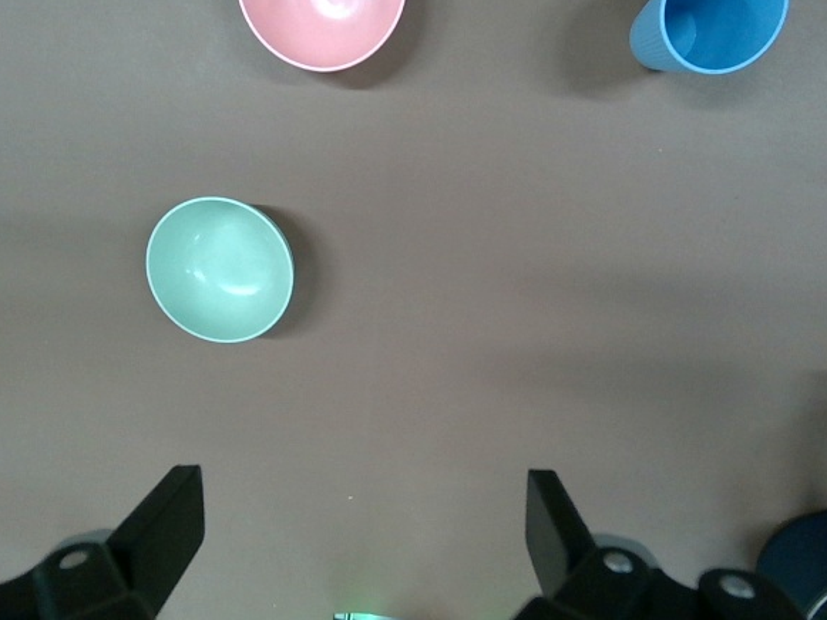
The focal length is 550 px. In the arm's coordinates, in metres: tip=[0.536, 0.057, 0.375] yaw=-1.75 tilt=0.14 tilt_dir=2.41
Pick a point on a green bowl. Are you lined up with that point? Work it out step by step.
Green bowl: at (221, 272)
Going straight down, the gripper lands at: (419, 251)
Gap right in the picture ≈ -0.197 m
Gap up in the picture ≈ -0.020 m
Picture right, in the arm's axes = (cos(yaw), sin(yaw)) = (cos(-1.75), sin(-1.75)) = (-0.178, -0.984)
Picture up, in the arm's axes = (-sin(yaw), cos(yaw)) = (0.984, -0.178)
Move = gap right × picture right + gap up × picture up = -0.197 × (-0.178, -0.984) + (-0.020) × (0.984, -0.178) = (0.015, 0.197) m
New position = tip + move = (0.536, 0.057) + (0.015, 0.197) = (0.551, 0.254) m
Distance to move = √(0.015² + 0.197²) = 0.198 m
Lined up (within 0.02 m)? 0.198 ≥ 0.02, so no
